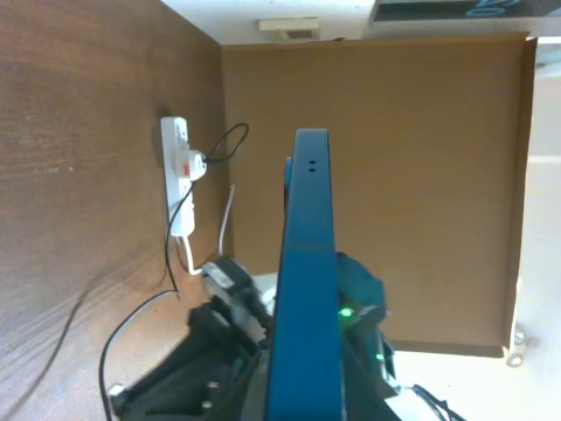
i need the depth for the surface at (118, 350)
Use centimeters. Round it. Approx. 52 cm
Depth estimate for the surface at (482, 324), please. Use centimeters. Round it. Approx. 100 cm
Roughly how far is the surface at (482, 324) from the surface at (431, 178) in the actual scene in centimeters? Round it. Approx. 43 cm
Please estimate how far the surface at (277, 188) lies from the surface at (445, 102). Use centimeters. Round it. Approx. 49 cm
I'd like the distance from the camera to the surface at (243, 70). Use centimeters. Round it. Approx. 102 cm
